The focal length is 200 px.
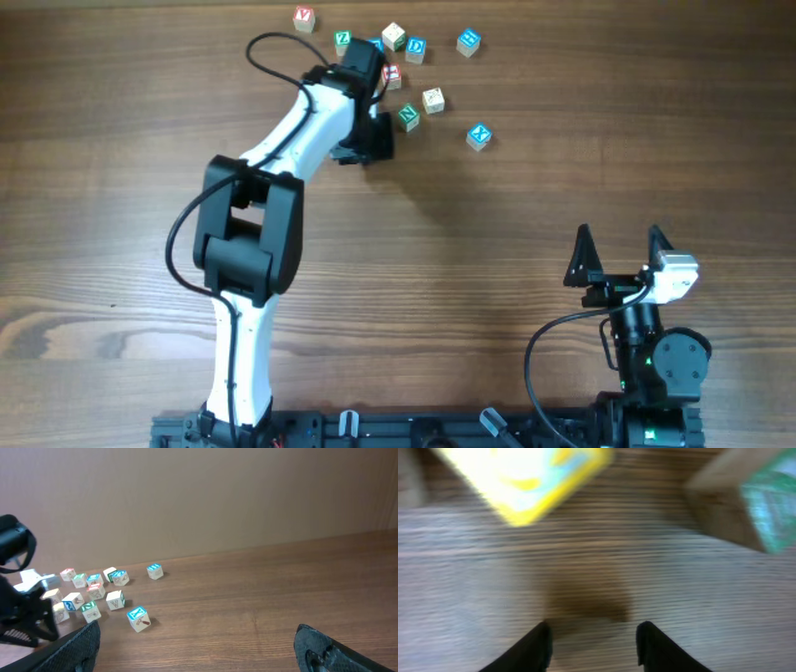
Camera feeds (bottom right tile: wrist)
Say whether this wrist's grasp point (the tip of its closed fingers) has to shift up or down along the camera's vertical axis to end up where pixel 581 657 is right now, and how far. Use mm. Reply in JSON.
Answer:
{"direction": "down", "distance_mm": 18}

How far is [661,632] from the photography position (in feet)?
0.259

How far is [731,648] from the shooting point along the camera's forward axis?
12.3cm

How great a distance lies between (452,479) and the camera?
0.072 metres

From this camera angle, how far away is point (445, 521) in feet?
0.249

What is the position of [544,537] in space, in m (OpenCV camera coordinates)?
(-0.022, -0.010, 0.084)

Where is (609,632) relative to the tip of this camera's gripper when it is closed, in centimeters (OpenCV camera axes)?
(0.7, 0.3, 0.9)

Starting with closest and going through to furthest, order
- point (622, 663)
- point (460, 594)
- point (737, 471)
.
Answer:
point (737, 471), point (460, 594), point (622, 663)

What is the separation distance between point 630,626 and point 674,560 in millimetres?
40

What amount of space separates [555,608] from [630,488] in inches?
2.49

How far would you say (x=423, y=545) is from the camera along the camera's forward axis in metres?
0.077

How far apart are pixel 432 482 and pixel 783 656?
21.5 centimetres

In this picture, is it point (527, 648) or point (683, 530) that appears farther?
point (683, 530)

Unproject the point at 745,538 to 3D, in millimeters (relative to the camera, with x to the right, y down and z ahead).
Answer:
(54, -8, 74)

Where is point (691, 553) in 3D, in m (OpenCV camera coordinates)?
(0.046, -0.003, 0.098)

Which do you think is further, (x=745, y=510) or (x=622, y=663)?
(x=622, y=663)

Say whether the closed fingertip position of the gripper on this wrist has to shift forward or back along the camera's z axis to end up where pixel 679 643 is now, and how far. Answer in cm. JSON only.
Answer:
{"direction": "forward", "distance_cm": 2.0}

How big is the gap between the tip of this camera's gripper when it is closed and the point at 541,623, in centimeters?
2.5

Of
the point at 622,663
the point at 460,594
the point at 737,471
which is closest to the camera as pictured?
the point at 737,471

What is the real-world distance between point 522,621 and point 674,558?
3.06 inches

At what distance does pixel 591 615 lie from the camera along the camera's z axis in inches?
3.90

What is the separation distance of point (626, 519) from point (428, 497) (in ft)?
0.247

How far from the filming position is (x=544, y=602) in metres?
0.093

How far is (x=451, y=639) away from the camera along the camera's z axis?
0.091m

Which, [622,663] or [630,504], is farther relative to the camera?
[622,663]

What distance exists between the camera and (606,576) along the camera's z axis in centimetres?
9.4
